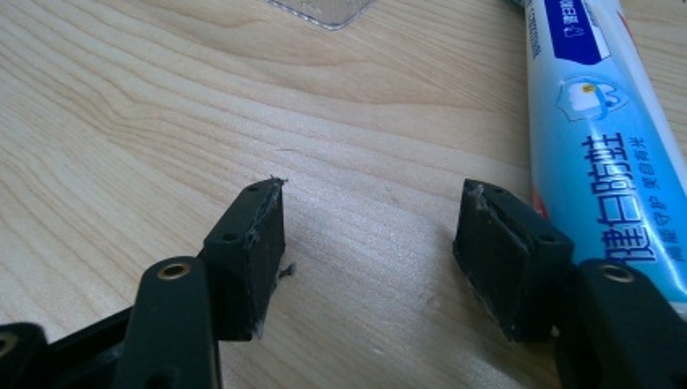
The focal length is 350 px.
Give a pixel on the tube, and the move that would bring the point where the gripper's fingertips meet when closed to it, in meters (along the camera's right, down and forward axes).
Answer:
(595, 122), offset (0.053, -0.024, -0.027)

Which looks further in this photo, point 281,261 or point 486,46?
point 486,46

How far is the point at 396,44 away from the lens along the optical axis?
154mm

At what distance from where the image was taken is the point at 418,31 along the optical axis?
0.16 metres

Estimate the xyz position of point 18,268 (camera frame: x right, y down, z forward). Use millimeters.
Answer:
(-97, 22, 105)

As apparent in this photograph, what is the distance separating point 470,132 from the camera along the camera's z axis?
0.13 metres

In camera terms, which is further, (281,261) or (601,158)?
(281,261)

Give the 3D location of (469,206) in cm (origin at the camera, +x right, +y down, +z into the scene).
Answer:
(3.1, 0.3, 8.6)

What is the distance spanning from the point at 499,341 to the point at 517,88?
0.324ft

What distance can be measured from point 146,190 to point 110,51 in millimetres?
78

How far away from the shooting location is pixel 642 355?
4.7 centimetres

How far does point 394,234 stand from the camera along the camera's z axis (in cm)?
11.0

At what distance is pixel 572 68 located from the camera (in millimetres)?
95

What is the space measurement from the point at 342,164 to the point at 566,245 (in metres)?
0.07

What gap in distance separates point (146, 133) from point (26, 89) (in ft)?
0.19

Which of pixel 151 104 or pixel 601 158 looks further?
pixel 151 104

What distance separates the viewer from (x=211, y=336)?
0.05 m

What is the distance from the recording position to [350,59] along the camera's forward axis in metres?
0.15
